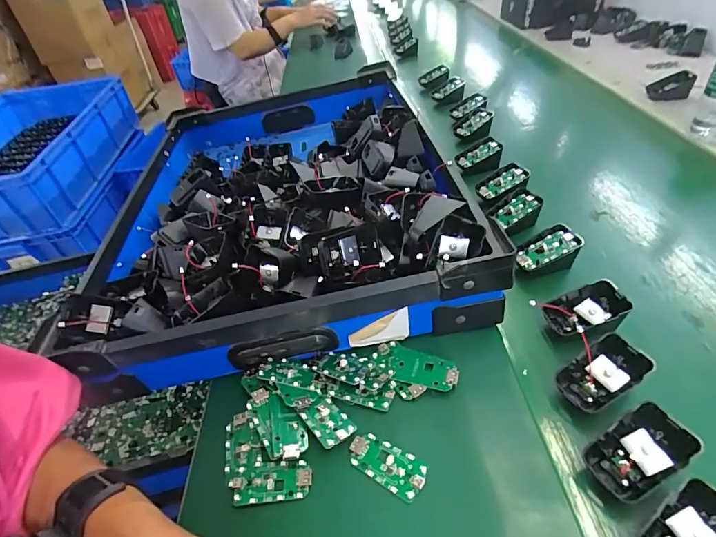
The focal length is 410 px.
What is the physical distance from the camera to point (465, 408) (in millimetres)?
345

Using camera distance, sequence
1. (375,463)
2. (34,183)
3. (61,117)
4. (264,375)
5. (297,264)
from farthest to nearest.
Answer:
(61,117) > (34,183) > (297,264) > (264,375) > (375,463)

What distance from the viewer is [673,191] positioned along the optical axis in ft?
2.215

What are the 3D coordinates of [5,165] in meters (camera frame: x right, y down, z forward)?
(-1.109, -0.325, 1.280)

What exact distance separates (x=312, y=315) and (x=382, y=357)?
8.2cm

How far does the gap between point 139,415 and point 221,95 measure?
1433 millimetres

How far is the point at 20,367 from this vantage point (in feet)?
1.055

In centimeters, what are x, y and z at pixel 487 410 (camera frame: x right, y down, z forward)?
(11.0, 12.0, 34.3)

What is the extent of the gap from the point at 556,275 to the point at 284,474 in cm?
35.4

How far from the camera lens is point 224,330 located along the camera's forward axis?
36.6 cm

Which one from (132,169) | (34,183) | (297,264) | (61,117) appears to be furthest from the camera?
(61,117)

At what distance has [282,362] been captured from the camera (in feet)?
1.301

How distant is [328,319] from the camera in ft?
1.219

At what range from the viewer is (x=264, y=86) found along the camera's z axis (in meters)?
1.571

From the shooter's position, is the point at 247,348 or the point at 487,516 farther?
the point at 247,348

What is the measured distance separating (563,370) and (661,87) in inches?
28.20

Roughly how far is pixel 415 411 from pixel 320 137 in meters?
0.582

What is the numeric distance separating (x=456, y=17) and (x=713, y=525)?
2117 millimetres

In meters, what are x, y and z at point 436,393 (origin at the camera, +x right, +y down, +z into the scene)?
(0.069, 0.110, 0.359)

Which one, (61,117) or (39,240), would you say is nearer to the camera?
(39,240)

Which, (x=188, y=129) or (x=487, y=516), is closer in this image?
(x=487, y=516)

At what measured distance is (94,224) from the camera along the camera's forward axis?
1.181m

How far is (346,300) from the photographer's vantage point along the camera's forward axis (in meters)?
0.359
